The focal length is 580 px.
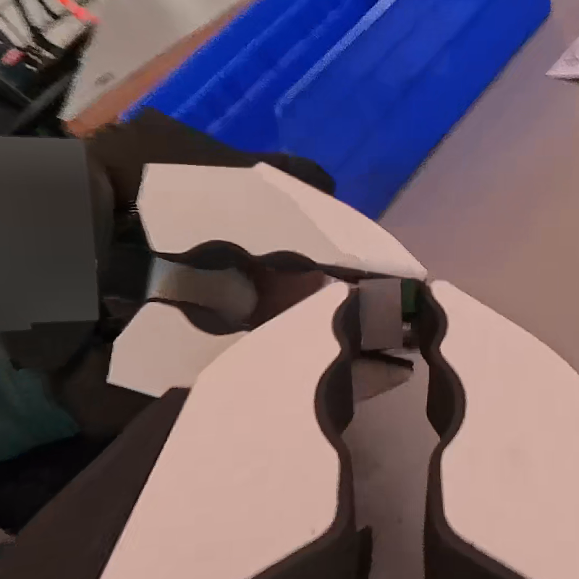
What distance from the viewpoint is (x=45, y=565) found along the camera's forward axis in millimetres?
71

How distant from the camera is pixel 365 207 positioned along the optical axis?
373mm

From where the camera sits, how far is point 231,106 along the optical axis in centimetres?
52.4

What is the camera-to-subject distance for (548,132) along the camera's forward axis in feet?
1.13

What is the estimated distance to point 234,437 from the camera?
86 millimetres

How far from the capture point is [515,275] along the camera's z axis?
28.0cm

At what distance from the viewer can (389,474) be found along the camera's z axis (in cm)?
24.1

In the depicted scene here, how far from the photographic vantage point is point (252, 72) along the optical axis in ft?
1.74

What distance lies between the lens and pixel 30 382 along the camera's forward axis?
1.142 ft
